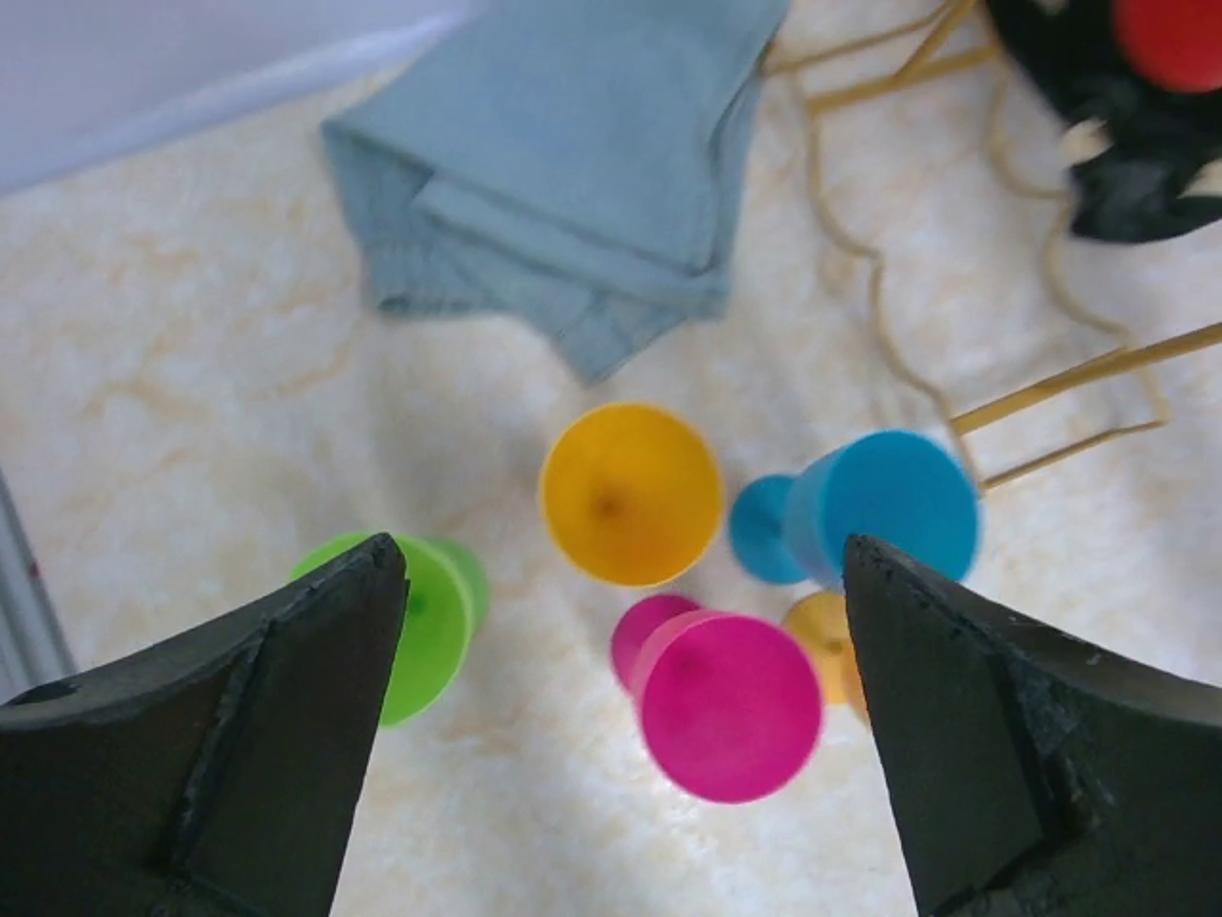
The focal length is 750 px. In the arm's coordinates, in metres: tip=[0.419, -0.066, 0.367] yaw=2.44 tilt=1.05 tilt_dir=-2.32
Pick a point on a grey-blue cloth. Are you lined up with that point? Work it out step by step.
Grey-blue cloth: at (545, 172)
Going straight down, the gripper lands at: (597, 576)
Offset right in the picture ≈ -0.032 m
Offset up in the picture ≈ 0.260 m
Picture right, in the arm's axes = (cos(yaw), sin(yaw)) = (cos(2.44), sin(2.44)) = (-0.764, 0.645)
Picture up, in the arm's axes = (-sin(yaw), cos(yaw)) = (-0.645, -0.764)
Move = offset right × picture right + offset up × picture up = -0.032 × (-0.764, 0.645) + 0.260 × (-0.645, -0.764) = (-0.143, -0.219) m
New position = tip + move = (0.419, -0.066) + (-0.143, -0.219) = (0.276, -0.285) m
Distance to move = √((-0.143)² + (-0.219)²) = 0.262 m
Lined up (within 0.02 m)? 0.262 ≥ 0.02, so no
